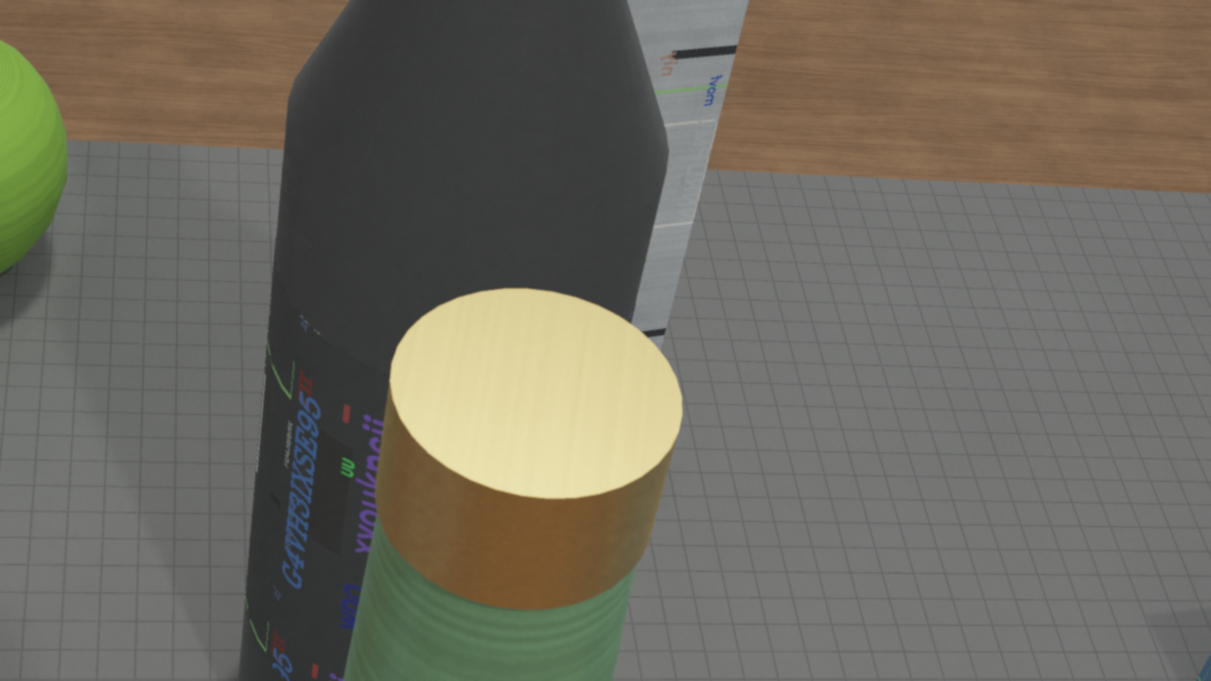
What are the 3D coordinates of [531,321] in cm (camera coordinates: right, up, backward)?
(-0.8, 0.2, -23.7)

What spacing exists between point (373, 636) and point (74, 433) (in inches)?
15.46

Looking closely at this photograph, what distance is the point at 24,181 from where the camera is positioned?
0.618m

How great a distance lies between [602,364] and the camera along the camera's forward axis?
23.4 cm

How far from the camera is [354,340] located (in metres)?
0.441

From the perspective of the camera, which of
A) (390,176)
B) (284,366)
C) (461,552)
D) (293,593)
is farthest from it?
(293,593)

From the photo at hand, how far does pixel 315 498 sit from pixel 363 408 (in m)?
0.035

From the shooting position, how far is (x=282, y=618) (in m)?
0.510

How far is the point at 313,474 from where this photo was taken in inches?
18.60

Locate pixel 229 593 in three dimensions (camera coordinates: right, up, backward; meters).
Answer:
(-0.098, -0.066, -0.588)

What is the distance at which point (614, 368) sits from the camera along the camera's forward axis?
23.4 cm

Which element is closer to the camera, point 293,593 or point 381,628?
point 381,628

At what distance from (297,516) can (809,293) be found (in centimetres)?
26.8

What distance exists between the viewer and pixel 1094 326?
0.725m

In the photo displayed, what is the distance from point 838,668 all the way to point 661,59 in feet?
0.560

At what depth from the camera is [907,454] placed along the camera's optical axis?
0.668 m

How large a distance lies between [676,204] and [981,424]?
14.1 centimetres

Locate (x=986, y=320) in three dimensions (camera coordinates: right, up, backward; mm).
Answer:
(121, 6, -718)

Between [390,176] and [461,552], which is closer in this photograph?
[461,552]

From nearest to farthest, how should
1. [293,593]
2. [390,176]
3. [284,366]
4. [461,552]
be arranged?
1. [461,552]
2. [390,176]
3. [284,366]
4. [293,593]

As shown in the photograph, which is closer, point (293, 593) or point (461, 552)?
point (461, 552)

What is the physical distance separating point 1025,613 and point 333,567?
0.749 ft

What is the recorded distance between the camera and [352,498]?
47.0cm
